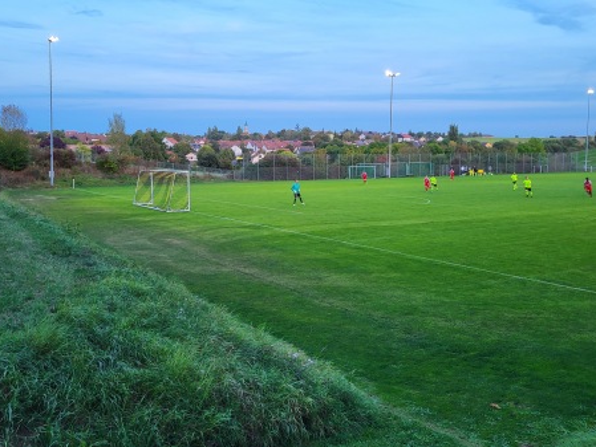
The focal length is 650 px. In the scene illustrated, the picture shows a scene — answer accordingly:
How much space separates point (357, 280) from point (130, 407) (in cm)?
1003

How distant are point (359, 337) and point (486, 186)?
4711cm

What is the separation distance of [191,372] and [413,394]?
319cm

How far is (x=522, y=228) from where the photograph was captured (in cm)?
2451

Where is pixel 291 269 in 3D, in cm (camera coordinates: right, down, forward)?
(-17, 119, 1663)

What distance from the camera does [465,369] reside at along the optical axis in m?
8.99

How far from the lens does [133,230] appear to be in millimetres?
25677

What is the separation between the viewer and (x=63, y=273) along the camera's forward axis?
35.6 feet

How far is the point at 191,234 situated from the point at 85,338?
17677 millimetres

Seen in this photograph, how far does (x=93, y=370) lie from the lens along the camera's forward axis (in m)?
5.93

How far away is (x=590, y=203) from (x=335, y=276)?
2541 cm

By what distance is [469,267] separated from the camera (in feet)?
54.6

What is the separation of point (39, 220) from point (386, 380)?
15.4 meters

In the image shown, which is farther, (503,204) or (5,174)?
(5,174)

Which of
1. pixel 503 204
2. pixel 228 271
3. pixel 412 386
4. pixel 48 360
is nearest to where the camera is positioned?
pixel 48 360

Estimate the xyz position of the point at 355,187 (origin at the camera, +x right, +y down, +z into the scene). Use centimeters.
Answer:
(499, -313, 5648)

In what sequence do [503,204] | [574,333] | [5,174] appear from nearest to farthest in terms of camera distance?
1. [574,333]
2. [503,204]
3. [5,174]

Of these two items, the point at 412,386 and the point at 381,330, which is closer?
the point at 412,386

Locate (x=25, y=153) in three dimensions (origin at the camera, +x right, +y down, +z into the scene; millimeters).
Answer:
(-25902, -6696, 61643)

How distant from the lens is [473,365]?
360 inches

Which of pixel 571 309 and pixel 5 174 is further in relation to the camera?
pixel 5 174

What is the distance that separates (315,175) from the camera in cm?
7918

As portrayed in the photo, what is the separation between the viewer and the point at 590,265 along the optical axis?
1677 centimetres
